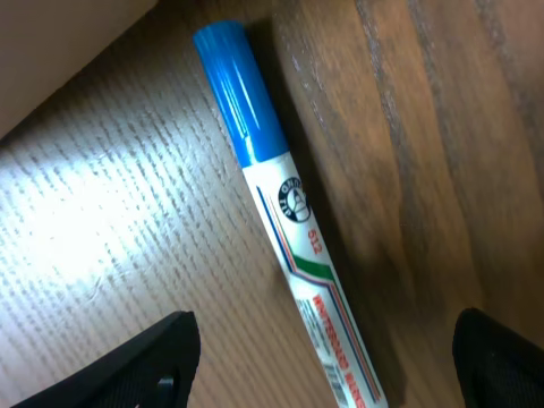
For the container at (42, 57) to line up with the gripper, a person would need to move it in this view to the right.
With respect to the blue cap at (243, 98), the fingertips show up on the right side of the frame.
